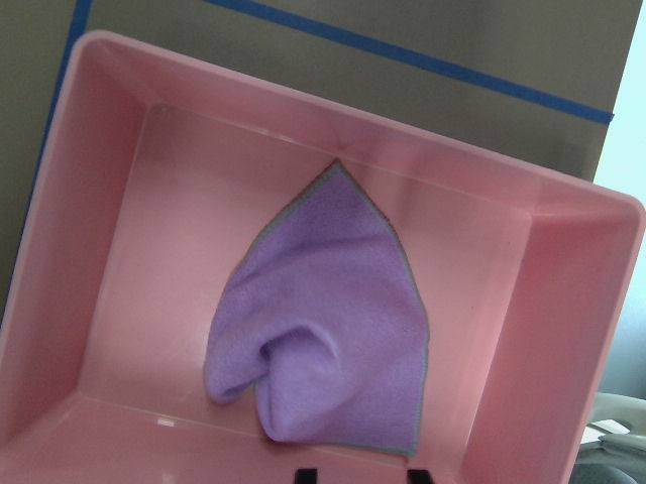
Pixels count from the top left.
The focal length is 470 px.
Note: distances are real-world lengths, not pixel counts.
Prompt: need distance point (x=387, y=282) to point (x=562, y=398)
Round it.
Response: 0.14 m or so.

Prompt: Check whether the distance from the camera to point (x=387, y=282) is below 0.7 m. Write 1 for yes and 0 for no.
Response: 1

Prompt: Point (x=69, y=129) — depth? Round it.
Response: Roughly 0.24 m.

